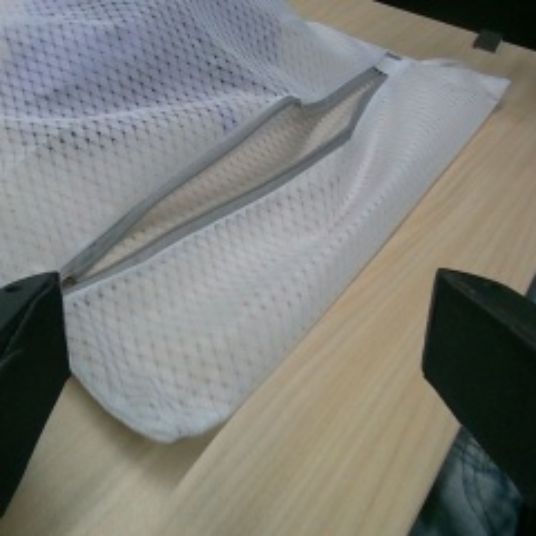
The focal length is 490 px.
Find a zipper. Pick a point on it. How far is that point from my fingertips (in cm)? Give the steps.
Where the fingertips would meet: at (240, 300), depth ≈ 11.4 cm
Zipper: at (81, 273), depth ≈ 22.4 cm
Forward = object depth - fingertip depth = 22.4 - 11.4 = 11.0 cm
Right of the fingertips ≈ -6.4 cm
Down from the fingertips ≈ -0.5 cm
Straight-line distance = √(forward² + right² + down²) = √(11.0² + (-6.4)² + (-0.5)²) = 12.7 cm
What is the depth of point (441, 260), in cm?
25.3
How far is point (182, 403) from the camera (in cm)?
18.9
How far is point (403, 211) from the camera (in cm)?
27.7
